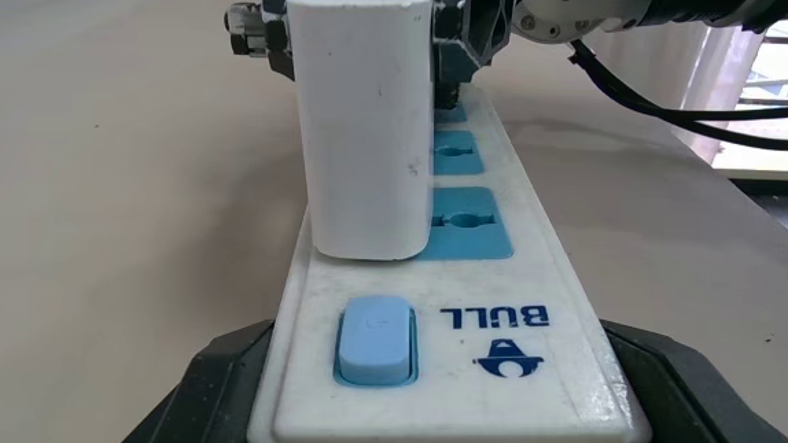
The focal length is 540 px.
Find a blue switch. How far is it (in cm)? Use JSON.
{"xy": [375, 342], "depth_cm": 8.4}
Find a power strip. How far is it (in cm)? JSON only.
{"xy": [455, 381], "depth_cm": 8.2}
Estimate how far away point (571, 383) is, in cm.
8.1
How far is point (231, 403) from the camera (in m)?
0.073
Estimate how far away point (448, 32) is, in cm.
9.4
